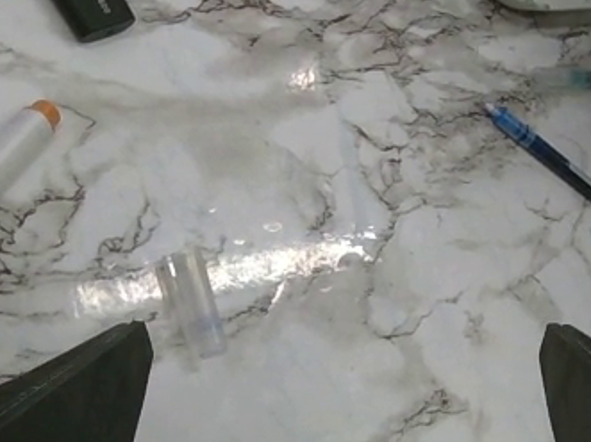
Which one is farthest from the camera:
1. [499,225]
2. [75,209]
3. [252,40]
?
[499,225]

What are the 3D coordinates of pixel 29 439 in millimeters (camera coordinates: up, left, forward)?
(-31, 38, 103)

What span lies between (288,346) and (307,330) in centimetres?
1.2

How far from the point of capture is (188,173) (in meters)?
0.282

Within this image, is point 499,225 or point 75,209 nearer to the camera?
point 75,209

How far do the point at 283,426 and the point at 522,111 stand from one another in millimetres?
229

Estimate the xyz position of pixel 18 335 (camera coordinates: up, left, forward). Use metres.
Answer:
(-0.038, 0.090, 0.238)

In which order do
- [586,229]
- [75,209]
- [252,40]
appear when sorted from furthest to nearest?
[586,229], [252,40], [75,209]

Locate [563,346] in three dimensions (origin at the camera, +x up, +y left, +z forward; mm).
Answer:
(-24, -52, 130)

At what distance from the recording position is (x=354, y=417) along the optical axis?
28.6 centimetres

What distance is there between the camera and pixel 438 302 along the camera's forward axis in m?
0.323

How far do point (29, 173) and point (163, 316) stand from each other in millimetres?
68

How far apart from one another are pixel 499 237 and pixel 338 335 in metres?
0.113

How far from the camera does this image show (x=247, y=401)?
26.7 centimetres

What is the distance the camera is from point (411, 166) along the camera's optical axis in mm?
338

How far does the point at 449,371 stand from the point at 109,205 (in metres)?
0.165

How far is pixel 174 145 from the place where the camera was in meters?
0.282

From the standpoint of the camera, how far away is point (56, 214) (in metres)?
0.254

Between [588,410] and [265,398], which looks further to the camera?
[265,398]

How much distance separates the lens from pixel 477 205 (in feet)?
1.154

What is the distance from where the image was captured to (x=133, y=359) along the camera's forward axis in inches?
5.70

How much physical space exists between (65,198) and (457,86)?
21.1cm

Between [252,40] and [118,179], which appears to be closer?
[118,179]
